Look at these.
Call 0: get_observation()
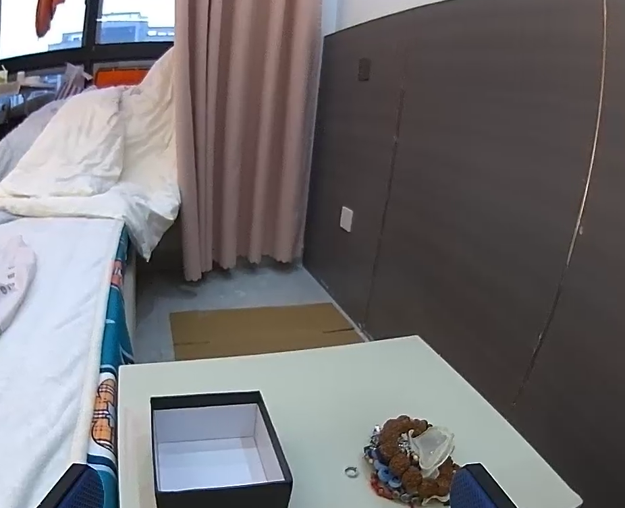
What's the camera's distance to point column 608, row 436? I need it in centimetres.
58.9 cm
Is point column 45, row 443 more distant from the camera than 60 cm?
No
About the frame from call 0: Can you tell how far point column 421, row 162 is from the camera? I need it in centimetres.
122.4 cm
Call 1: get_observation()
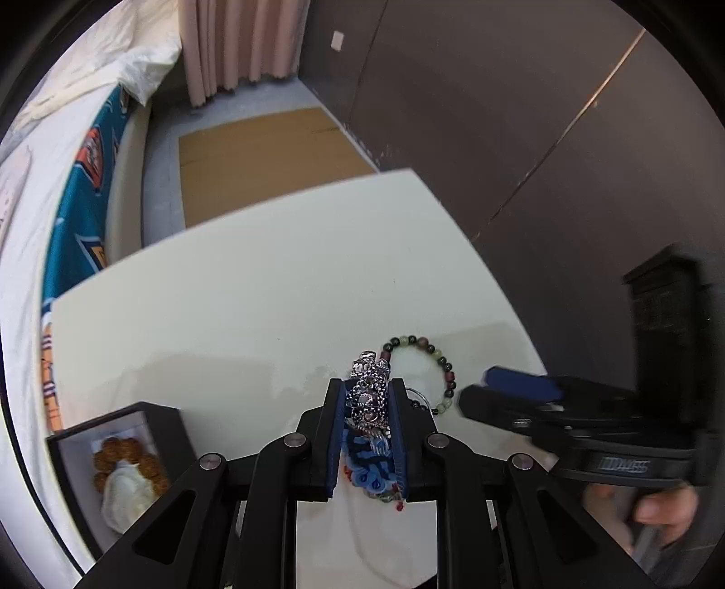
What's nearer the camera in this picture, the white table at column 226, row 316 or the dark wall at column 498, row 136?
The white table
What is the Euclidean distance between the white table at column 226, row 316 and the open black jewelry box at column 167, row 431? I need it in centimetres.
9.8 cm
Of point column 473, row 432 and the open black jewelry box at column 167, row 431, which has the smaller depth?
The open black jewelry box at column 167, row 431
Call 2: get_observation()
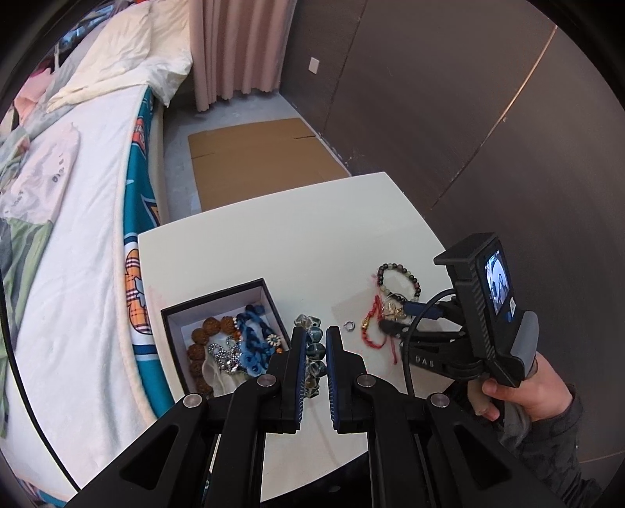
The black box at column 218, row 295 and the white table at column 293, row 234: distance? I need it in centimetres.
14.8 cm
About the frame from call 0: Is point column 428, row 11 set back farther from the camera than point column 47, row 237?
Yes
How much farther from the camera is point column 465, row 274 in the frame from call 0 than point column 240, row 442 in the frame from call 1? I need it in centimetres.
87.9 cm
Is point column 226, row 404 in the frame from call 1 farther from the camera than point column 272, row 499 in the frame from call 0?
No
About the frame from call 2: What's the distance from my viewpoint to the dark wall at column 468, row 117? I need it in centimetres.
48.1 cm
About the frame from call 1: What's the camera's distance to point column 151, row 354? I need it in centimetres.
16.9 cm
